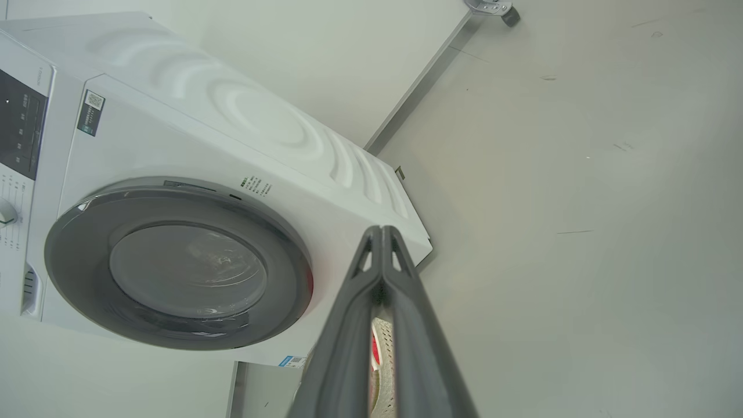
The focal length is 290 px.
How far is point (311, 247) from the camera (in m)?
0.595
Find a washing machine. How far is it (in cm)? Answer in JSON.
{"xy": [192, 202], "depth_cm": 44.6}
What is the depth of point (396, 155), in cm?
109.6
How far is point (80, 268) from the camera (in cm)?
45.7
